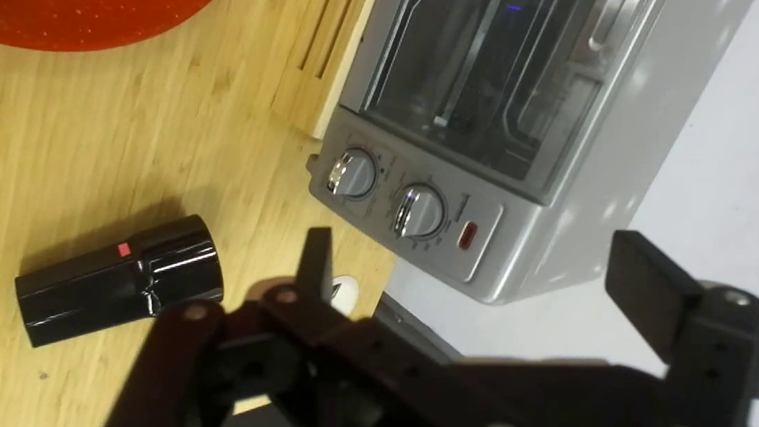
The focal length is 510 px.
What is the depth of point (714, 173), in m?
0.669
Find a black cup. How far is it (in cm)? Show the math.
Position in the image: (119, 279)
Endpoints: (110, 247), (129, 322)
Apparent size = √((129 − 110)² + (322 − 247)²) = 77 px
Actual size ≈ 5.9 cm
Depth = focal length × actual size / apparent size = 510 × 5.9 / 77 = 39.1 cm
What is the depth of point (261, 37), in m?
0.419
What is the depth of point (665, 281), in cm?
13.0
